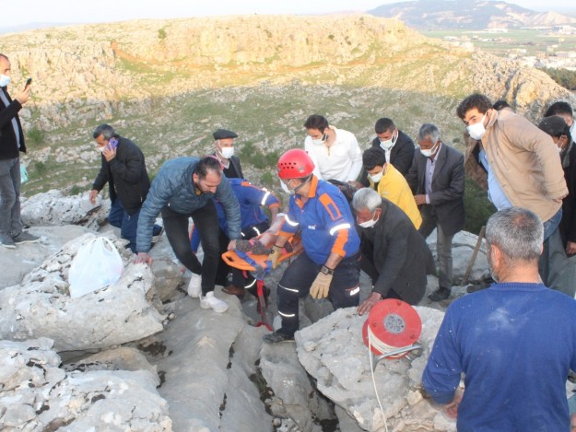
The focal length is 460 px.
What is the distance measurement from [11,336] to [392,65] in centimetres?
2597

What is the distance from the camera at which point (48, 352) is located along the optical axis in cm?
360

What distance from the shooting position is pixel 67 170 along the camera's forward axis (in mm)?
19233

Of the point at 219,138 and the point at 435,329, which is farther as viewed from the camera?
the point at 219,138

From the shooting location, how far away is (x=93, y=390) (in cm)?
328

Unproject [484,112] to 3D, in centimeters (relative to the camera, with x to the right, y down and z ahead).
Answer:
(208, -109, 483)

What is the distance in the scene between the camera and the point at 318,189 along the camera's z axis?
186 inches

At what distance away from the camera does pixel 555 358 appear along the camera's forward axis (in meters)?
2.22

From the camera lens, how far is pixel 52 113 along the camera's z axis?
71.6ft

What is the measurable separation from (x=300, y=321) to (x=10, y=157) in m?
4.18

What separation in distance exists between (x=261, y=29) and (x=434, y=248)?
22967 millimetres

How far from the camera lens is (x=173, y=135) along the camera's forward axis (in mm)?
21768

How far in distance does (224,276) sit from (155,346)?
1708mm

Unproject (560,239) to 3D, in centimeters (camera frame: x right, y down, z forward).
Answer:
(298, 26, 498)

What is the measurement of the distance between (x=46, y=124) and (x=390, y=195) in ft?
67.5

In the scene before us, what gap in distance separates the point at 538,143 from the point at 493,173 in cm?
75

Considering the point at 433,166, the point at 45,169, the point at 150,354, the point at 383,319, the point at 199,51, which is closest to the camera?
the point at 383,319

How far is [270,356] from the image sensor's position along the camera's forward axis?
4.97 m

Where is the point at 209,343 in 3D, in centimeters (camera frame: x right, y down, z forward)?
(-78, 127, 456)

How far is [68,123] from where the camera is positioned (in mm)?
21799

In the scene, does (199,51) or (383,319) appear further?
(199,51)

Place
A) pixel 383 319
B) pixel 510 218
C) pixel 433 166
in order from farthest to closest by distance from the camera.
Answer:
pixel 433 166
pixel 383 319
pixel 510 218

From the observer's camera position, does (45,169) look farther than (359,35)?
No
